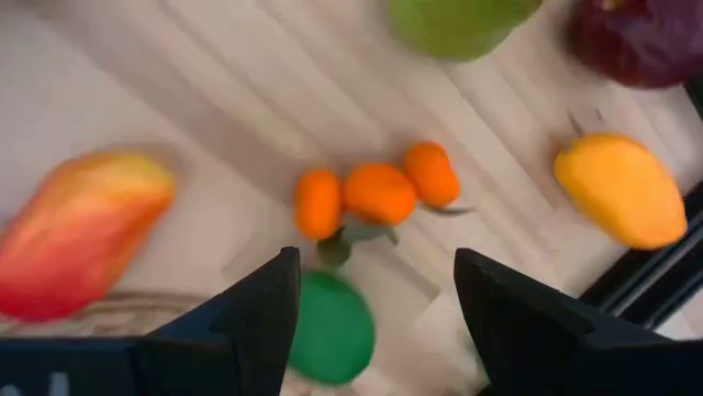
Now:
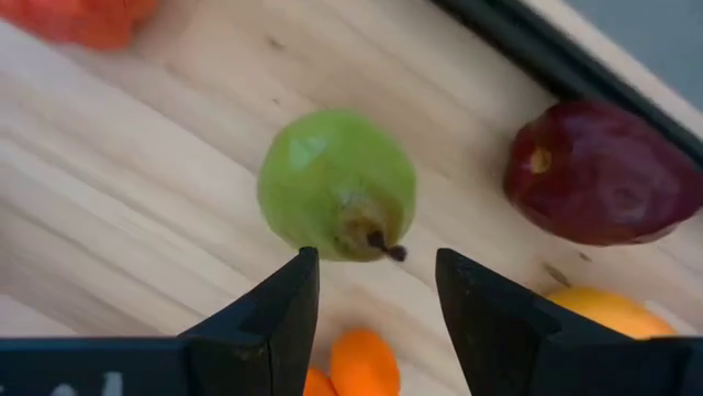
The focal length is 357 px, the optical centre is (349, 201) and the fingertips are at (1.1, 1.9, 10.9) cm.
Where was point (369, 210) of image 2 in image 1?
out of view
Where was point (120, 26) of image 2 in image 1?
out of view
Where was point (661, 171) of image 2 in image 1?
out of view
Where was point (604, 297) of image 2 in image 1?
[614, 143]
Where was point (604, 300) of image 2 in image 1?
[615, 144]
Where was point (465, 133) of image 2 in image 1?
out of view
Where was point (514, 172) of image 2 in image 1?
[584, 12]
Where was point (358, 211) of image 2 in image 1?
out of view
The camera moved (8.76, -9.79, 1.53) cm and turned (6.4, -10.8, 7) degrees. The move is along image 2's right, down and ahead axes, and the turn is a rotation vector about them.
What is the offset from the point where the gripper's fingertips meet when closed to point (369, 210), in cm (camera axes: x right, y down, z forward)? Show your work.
Match in image 1: out of view, so can't triangulate
Estimated depth ≈ 13.3 cm
Right of the camera = (x − centre x) × depth ÷ focal length = (369 − 349) × 13.3 ÷ 357 = 0.7 cm
Down from the camera = (y − centre y) × depth ÷ focal length = (210 − 201) × 13.3 ÷ 357 = 0.3 cm
Offset = (right, down, depth) − fingertips = (0.7, 0.3, 13.3) − (1.1, 1.9, 10.9) = (-0.4, -1.6, 2.4) cm
Between the fingers? no
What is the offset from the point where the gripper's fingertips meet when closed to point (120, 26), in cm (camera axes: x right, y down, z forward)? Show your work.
Match in image 1: out of view, so can't triangulate
Estimated depth ≈ 16.2 cm
Right of the camera = (x − centre x) × depth ÷ focal length = (120 − 349) × 16.2 ÷ 357 = -10.4 cm
Down from the camera = (y − centre y) × depth ÷ focal length = (26 − 201) × 16.2 ÷ 357 = -7.9 cm
Offset = (right, down, depth) − fingertips = (-10.4, -7.9, 16.2) − (1.1, 1.9, 10.9) = (-11.5, -9.8, 5.3) cm
Between the fingers? no
